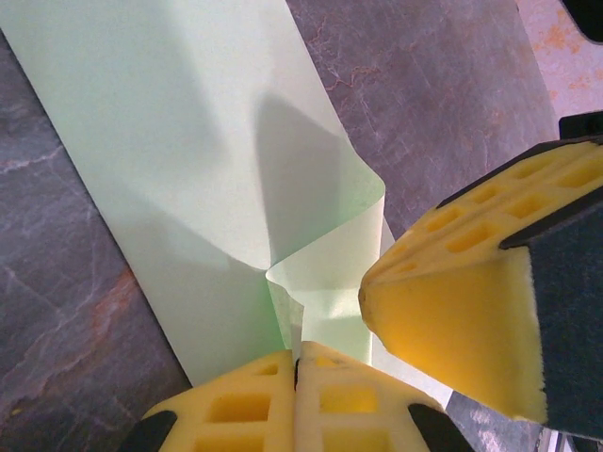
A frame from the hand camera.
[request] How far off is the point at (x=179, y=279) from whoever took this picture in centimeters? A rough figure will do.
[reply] 9cm
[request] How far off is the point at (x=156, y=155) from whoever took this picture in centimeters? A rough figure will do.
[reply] 9cm
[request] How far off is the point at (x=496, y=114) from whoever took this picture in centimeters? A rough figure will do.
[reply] 30cm
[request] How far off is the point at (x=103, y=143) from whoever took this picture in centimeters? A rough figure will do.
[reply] 8cm
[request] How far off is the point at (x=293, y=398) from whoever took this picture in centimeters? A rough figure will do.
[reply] 7cm
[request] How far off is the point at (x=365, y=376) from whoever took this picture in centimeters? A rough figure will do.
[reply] 7cm
